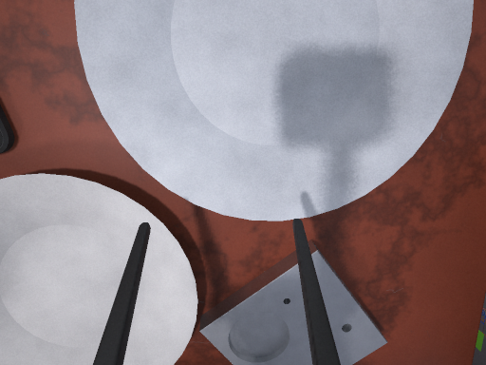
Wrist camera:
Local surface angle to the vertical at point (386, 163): 76 degrees
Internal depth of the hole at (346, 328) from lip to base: 0.005 metres
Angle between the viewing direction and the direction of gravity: 16 degrees
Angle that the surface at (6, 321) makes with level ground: 27 degrees
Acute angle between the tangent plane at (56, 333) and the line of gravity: 90 degrees
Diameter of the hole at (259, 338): 0.040 metres
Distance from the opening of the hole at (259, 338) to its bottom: 0.004 metres
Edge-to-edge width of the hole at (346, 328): 0.007 metres
